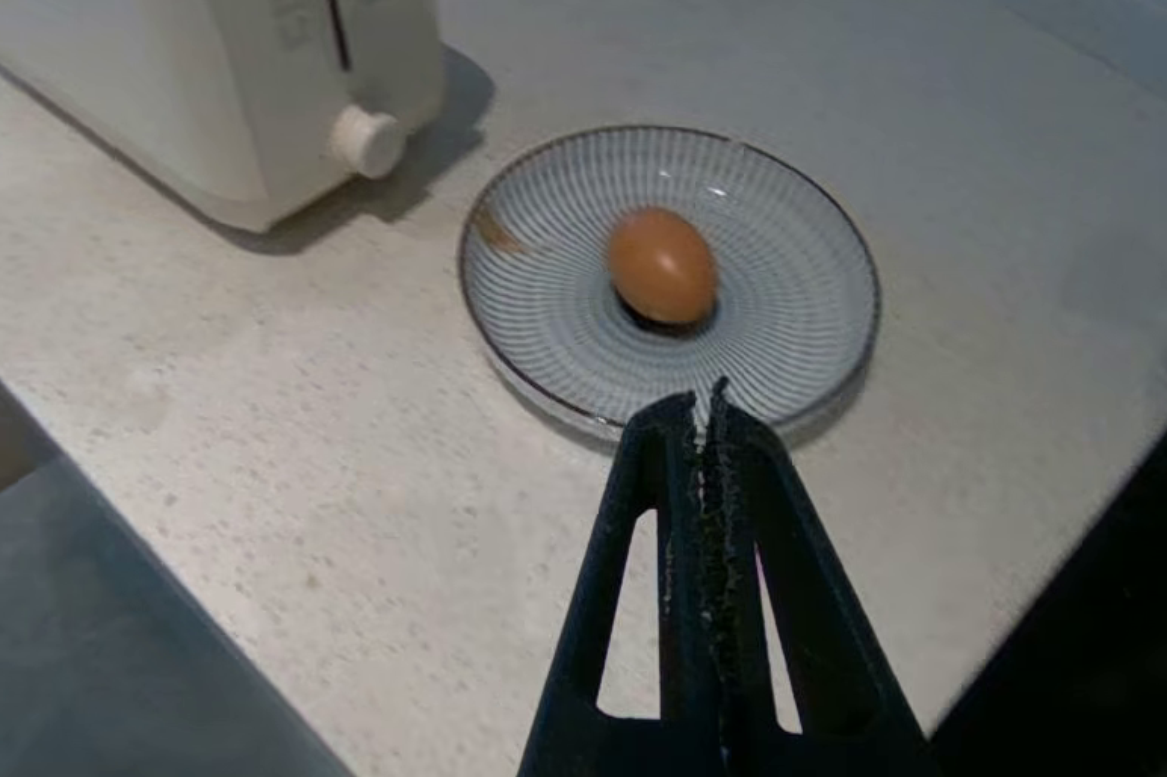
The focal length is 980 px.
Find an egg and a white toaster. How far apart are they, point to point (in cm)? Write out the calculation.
Egg: at (662, 271), depth ≈ 39.0 cm
White toaster: at (232, 49), depth ≈ 33.8 cm
Offset across the image ≈ 16.7 cm
Depth offset = 39.0 - 33.8 = 5.2 cm
Distance = √(offset across the image² + depth offset²) = √(16.7² + 5.2²) = 17.5 cm
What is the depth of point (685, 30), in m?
0.550
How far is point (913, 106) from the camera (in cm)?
52.9
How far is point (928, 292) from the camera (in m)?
0.452
